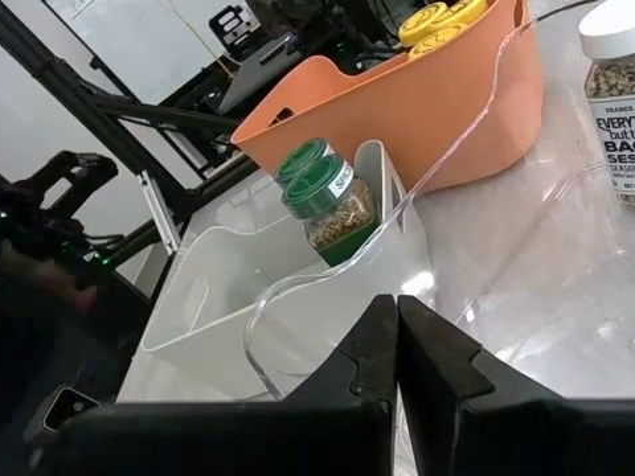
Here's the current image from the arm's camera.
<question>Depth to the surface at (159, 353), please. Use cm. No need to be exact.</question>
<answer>around 30cm</answer>
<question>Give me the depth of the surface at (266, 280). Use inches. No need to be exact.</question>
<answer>around 17in</answer>
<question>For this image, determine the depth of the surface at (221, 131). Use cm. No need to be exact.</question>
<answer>around 74cm</answer>
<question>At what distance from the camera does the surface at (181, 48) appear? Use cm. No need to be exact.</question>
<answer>around 339cm</answer>
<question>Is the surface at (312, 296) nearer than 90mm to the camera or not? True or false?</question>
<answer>false</answer>
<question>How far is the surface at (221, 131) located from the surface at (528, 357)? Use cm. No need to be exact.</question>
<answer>around 64cm</answer>
